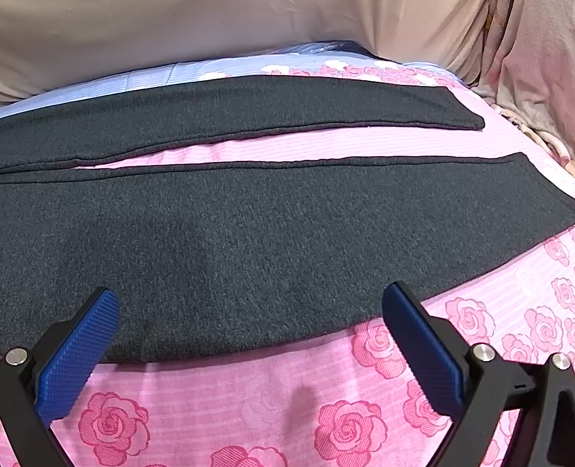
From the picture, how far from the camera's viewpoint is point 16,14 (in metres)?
0.235

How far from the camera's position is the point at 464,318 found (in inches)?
6.43

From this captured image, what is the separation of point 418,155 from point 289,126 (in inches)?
4.99

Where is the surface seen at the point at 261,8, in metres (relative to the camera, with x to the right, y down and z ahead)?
(-0.029, -0.324, 0.385)

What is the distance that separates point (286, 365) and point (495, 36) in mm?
623

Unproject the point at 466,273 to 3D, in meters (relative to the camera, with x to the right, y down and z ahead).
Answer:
(0.114, 0.028, 0.182)

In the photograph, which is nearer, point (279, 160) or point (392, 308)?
point (392, 308)

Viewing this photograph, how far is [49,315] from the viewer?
5.62 inches

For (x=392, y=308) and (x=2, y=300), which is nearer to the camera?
(x=392, y=308)

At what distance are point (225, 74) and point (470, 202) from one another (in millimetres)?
346

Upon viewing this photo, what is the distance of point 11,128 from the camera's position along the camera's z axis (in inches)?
9.75

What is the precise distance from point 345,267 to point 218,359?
8.6cm

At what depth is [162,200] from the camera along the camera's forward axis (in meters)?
0.215

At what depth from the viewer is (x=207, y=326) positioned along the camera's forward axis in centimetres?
15.3

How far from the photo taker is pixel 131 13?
0.312 metres

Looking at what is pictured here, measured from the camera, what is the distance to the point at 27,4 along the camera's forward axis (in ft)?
0.762

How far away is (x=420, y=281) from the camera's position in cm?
17.7

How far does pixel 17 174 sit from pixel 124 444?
0.262 meters

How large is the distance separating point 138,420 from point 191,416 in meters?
0.025

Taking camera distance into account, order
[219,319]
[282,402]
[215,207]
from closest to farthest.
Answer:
[282,402] < [219,319] < [215,207]

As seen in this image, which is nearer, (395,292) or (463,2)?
(395,292)

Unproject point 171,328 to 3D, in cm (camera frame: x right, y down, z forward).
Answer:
(-5.7, 4.9, 15.0)

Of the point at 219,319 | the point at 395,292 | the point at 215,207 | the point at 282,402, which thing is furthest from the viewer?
the point at 215,207
